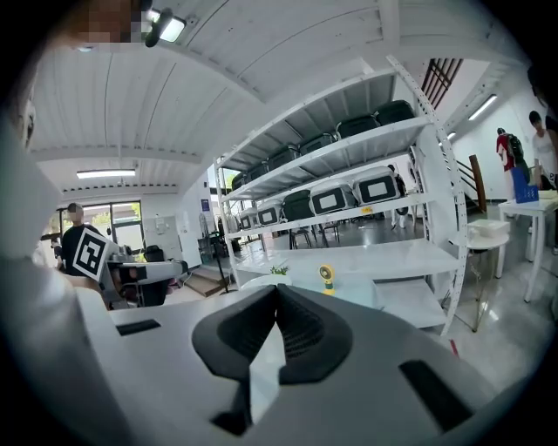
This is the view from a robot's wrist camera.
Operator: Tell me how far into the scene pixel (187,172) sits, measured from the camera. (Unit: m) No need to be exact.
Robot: 3.0 meters
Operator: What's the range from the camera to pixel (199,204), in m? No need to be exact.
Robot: 4.3 meters
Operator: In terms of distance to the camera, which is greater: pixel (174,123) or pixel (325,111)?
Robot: pixel (174,123)
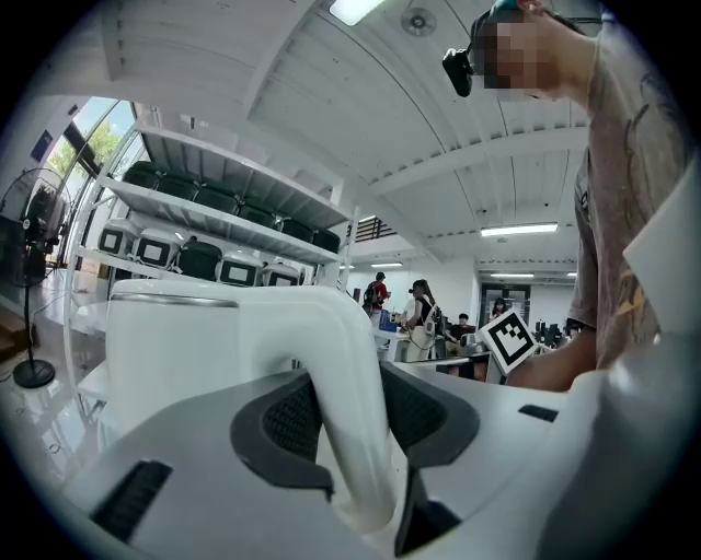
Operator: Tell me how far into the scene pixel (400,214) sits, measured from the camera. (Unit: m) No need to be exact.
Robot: 3.0 meters
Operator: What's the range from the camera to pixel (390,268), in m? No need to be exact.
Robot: 5.3 meters
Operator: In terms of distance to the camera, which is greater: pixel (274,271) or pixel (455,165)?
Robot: pixel (455,165)
